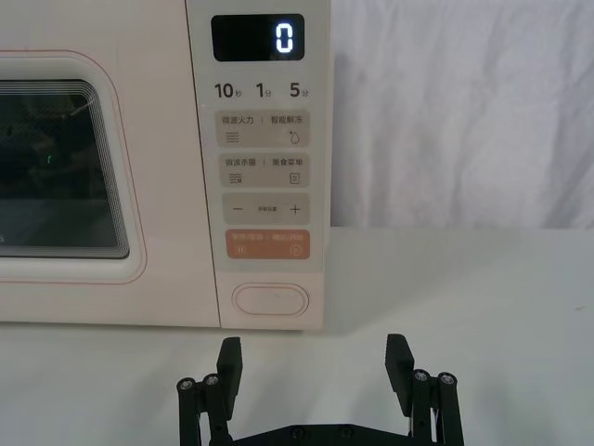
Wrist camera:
the orange key end-to-end length (cm) = 5.8
the button depth estimate (cm) = 27.6
longest extent of the button (cm) = 5.8
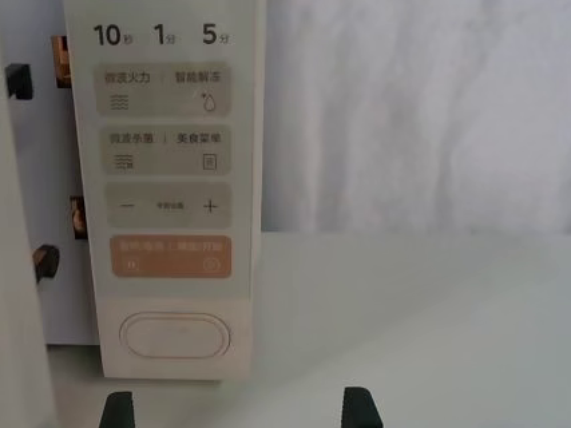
the button depth estimate (cm) = 27.6
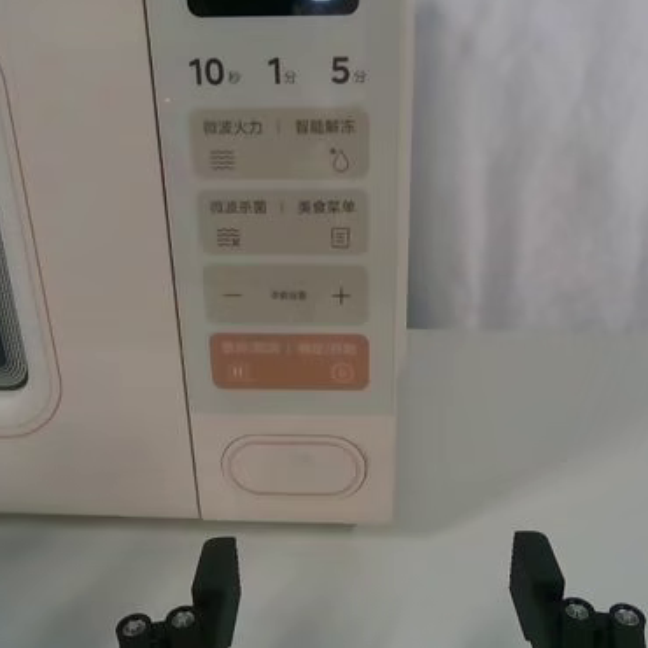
the orange key depth estimate (cm) = 25.7
